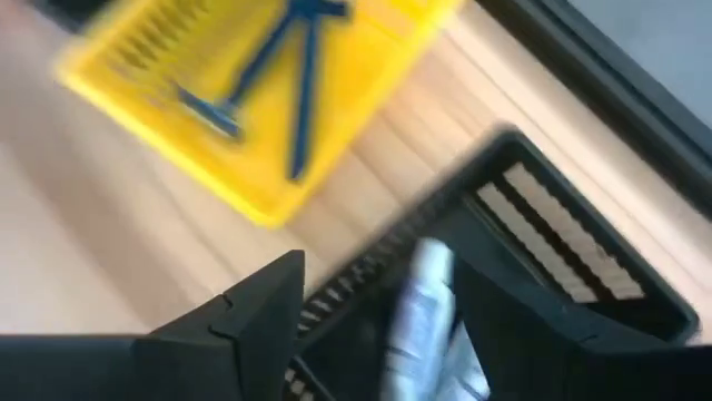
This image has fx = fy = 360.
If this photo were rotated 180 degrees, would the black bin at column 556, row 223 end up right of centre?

No

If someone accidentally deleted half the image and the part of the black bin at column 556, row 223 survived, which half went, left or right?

Left

